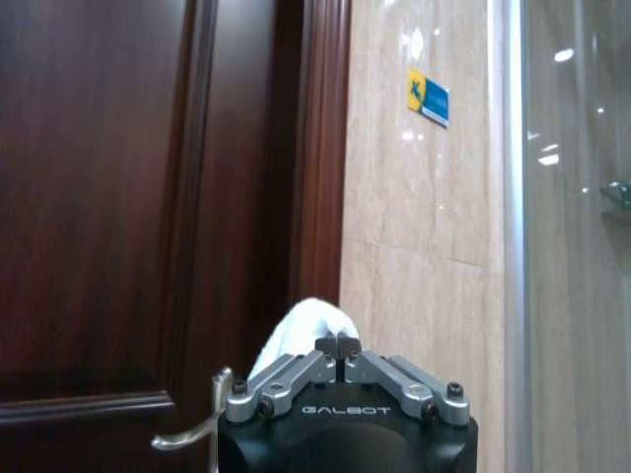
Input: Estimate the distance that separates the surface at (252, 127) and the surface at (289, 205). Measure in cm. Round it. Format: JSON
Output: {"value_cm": 13}
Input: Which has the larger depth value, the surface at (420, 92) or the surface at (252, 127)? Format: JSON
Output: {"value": "surface at (420, 92)"}
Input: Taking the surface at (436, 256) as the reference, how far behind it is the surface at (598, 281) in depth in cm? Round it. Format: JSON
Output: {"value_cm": 47}
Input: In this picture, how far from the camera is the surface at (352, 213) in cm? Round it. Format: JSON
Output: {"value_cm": 52}
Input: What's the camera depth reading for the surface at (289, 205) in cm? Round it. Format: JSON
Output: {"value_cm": 48}
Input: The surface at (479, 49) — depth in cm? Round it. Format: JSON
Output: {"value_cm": 75}
